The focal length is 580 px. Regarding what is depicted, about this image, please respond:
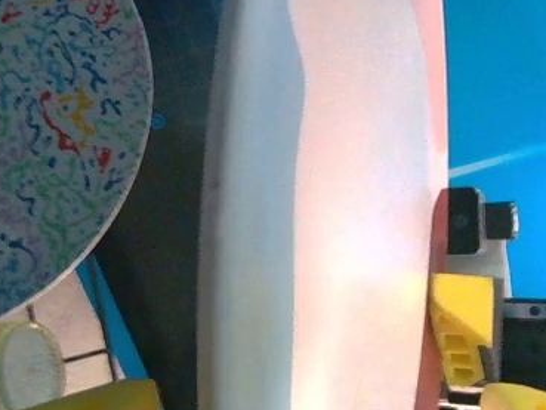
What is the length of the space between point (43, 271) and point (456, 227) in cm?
22.9

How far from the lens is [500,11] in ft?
1.920

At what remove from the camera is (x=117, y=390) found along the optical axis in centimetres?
8.6

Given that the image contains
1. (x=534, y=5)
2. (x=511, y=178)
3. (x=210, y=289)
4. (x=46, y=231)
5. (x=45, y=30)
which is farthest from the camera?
(x=511, y=178)

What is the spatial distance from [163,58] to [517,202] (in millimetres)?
431

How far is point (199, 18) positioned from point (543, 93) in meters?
0.383

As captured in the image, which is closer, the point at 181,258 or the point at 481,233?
the point at 481,233

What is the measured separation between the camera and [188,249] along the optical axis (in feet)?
2.327

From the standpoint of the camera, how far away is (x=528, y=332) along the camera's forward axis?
29.9 centimetres

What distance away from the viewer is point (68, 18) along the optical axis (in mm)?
332

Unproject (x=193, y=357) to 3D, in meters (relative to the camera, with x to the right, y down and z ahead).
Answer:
(-0.102, 0.196, 0.751)

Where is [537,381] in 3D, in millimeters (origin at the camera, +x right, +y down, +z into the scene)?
(135, 90, 285)

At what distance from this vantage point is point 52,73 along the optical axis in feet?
1.073

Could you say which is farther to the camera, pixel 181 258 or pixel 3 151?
pixel 181 258

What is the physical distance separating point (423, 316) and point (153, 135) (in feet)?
1.603

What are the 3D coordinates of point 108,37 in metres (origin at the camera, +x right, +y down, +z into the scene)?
(-0.091, -0.093, 0.325)

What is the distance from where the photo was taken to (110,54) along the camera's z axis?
0.323 m

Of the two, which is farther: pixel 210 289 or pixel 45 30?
pixel 45 30

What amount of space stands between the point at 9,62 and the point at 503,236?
0.301 meters

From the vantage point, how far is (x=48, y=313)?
1.928ft

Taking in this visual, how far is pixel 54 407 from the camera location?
81 millimetres

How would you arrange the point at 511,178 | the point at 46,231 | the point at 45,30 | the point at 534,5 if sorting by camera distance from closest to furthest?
the point at 46,231 < the point at 45,30 < the point at 534,5 < the point at 511,178

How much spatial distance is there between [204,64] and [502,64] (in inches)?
12.74
